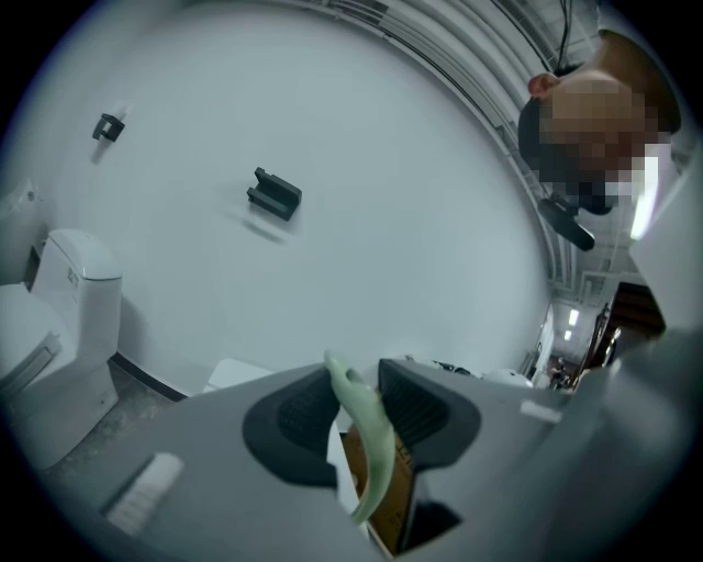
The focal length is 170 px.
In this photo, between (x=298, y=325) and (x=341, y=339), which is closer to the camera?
(x=298, y=325)

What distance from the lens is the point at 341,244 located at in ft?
2.12

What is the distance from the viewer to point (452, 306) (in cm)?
90.3

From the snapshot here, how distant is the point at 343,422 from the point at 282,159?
132.2 cm

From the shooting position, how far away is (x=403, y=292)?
0.77 meters

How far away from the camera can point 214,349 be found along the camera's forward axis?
20.70 inches

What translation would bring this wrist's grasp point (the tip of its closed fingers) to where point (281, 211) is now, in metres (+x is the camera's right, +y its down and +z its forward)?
(-0.254, -0.288, 0.391)

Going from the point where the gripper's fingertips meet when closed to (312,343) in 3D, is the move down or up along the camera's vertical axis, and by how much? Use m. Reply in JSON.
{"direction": "down", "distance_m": 0.208}

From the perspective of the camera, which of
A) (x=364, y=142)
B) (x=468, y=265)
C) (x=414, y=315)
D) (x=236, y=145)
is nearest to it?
(x=236, y=145)

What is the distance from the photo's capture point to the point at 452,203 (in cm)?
81.3

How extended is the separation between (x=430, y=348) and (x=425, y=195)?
2.789ft

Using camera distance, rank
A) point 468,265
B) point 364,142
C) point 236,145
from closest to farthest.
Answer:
point 236,145 → point 364,142 → point 468,265

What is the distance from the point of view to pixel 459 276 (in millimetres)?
894

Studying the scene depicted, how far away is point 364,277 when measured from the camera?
2.283 feet

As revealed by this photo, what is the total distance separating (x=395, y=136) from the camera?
0.66 m

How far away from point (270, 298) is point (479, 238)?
4.085 feet

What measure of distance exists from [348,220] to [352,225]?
1.02 inches

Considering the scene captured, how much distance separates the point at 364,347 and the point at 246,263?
24.12 inches

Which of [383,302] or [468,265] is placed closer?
[383,302]

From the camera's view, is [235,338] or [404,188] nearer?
[235,338]

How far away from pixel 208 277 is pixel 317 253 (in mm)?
433

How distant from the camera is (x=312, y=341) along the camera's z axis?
0.66 m

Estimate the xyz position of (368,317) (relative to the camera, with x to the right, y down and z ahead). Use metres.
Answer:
(0.059, 0.165, 0.728)

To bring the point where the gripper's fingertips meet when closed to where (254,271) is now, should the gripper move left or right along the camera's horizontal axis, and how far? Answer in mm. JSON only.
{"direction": "left", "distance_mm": 382}

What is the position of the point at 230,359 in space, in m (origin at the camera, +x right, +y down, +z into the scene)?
(-0.426, 0.267, 0.452)

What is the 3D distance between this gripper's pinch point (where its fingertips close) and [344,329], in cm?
61.2

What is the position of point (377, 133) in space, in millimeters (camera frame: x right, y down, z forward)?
(103, -702, 624)
